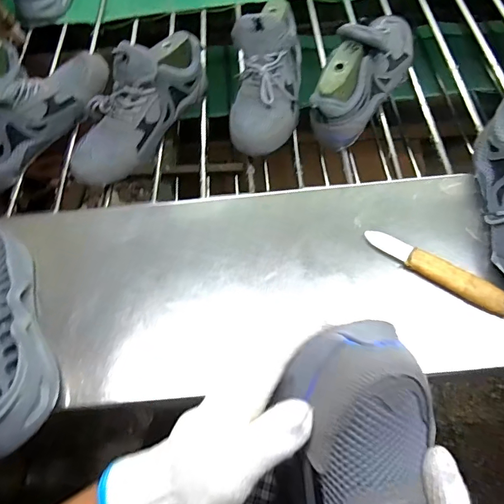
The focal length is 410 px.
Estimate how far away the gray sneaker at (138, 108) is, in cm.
60.1
